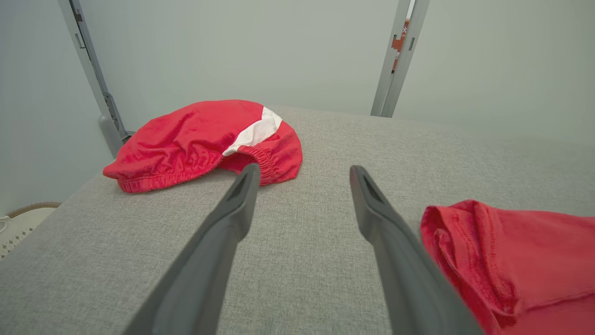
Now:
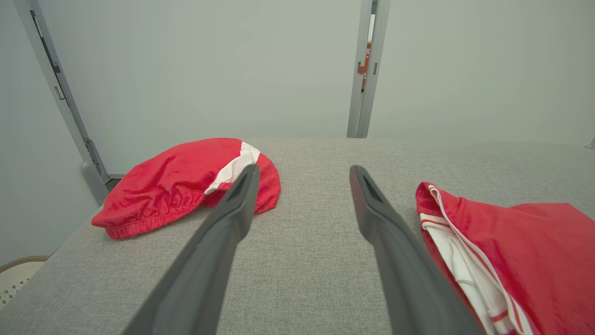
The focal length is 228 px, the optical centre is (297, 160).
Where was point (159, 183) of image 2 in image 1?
[175, 140]
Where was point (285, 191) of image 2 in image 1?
[307, 163]
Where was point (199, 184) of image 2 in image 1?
[217, 144]
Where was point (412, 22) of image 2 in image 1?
out of view
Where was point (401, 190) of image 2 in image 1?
[434, 176]
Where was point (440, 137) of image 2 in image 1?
[470, 127]
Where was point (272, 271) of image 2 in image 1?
[289, 244]
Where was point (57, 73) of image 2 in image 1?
[79, 22]
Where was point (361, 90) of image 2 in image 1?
[392, 71]
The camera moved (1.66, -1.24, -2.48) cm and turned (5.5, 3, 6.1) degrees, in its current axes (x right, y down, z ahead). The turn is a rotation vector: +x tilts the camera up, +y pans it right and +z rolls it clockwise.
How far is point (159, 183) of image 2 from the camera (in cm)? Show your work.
In image 1: (175, 140)
Lens distortion: small
With the camera's turn undone = (175, 140) rotated by (-5.5, -3, -6.1) degrees = (159, 176)
Disparity in y = 176 − 183 = -7 px, too small to triangulate
Depth by eye ≈ 30.4 cm
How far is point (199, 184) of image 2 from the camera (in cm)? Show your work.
In image 1: (217, 144)
Lens distortion: small
With the camera's turn undone = (217, 144) rotated by (-5.5, -3, -6.1) degrees = (203, 175)
Disparity in y = 175 − 184 = -9 px, too small to triangulate
Depth by eye ≈ 29.7 cm
